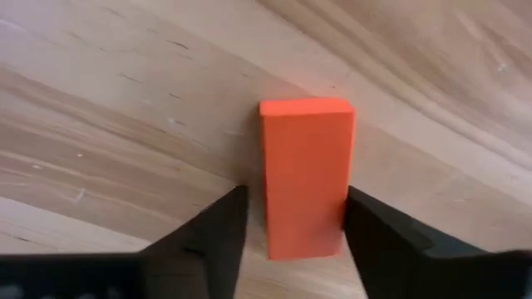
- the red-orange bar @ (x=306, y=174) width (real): 3 cm.
